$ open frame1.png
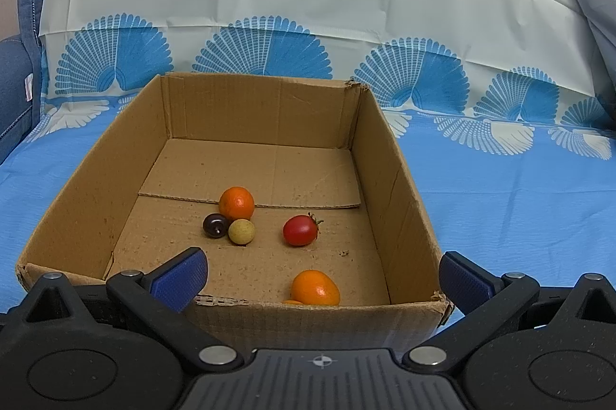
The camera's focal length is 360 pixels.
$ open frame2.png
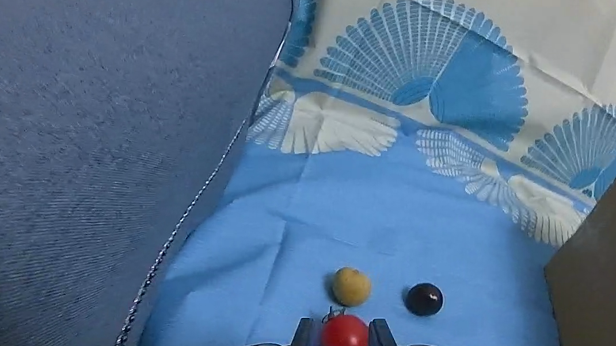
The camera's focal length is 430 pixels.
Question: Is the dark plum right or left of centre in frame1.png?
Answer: Left

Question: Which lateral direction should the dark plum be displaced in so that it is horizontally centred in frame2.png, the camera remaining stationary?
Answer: Left

